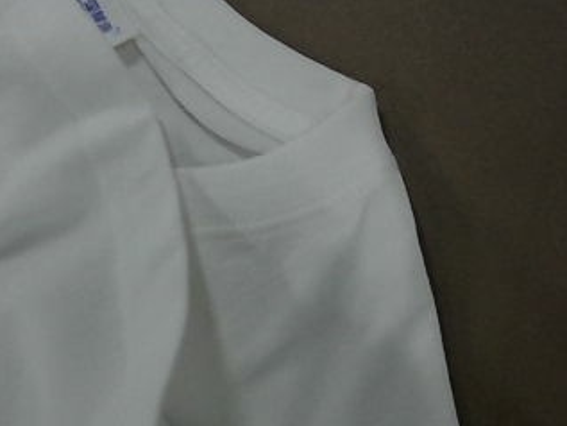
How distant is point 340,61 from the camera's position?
25.7cm

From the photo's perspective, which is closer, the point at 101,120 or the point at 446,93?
the point at 446,93

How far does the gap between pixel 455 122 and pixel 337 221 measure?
0.046 metres

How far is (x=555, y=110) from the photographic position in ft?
0.772

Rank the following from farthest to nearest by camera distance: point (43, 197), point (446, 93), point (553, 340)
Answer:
point (43, 197) > point (446, 93) > point (553, 340)

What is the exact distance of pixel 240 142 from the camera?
25.7 centimetres

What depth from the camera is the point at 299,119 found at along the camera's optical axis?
0.252 meters

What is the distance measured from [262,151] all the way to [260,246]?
0.029 metres

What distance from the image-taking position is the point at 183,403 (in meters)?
0.245

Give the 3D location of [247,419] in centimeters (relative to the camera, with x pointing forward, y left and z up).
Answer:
(24.0, 1.0, -6.0)

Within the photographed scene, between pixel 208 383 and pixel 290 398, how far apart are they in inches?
0.98

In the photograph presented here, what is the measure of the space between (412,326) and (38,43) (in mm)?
154

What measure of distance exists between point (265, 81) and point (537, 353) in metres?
0.115

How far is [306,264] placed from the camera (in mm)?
244

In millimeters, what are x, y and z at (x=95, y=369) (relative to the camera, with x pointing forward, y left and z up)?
(251, 56, -47)

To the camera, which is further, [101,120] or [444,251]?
[101,120]

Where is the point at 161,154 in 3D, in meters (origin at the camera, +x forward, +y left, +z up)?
(0.261, 0.038, 0.018)

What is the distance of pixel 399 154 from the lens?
246 millimetres

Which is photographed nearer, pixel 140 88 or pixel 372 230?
pixel 372 230

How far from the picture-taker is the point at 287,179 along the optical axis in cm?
24.9

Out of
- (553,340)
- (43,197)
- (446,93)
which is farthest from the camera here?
(43,197)

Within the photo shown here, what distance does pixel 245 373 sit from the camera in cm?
24.2

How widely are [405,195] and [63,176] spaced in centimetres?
10.8
